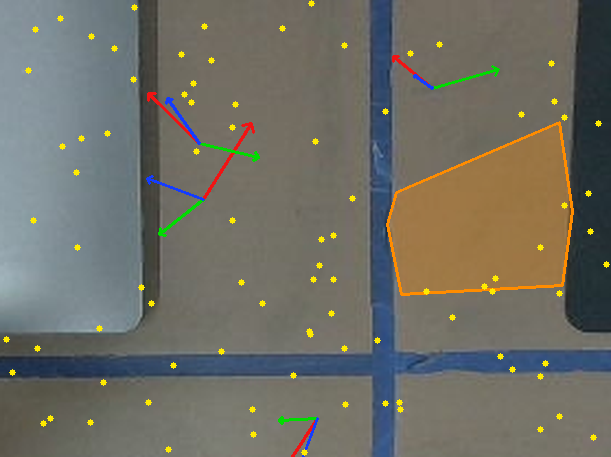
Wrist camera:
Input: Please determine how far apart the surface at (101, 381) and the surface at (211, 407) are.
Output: That's roughly 0.050m.
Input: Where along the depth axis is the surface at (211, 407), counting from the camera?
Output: Its depth is about 0.448m.
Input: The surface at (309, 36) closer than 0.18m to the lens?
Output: no
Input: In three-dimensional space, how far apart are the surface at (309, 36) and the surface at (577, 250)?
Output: Around 0.148m.
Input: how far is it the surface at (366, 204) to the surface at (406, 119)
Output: Around 0.040m.
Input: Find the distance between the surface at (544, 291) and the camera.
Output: 0.448m.
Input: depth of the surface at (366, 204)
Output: Roughly 0.447m.
